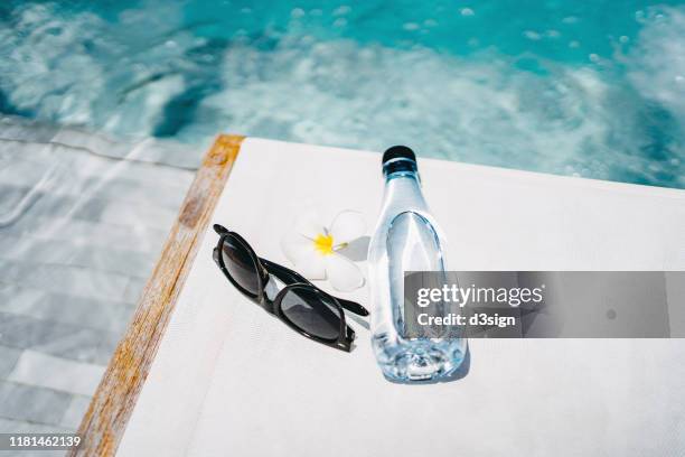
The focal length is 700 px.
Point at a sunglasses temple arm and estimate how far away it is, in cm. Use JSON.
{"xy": [300, 278], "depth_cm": 59.2}
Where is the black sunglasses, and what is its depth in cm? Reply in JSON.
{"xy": [290, 298], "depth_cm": 57.7}
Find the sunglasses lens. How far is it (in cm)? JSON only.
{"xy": [312, 313], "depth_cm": 57.1}
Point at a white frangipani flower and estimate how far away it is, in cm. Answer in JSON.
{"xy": [326, 249], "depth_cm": 59.9}
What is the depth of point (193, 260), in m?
0.62
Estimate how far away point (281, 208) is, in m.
0.65
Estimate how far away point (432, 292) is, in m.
0.58
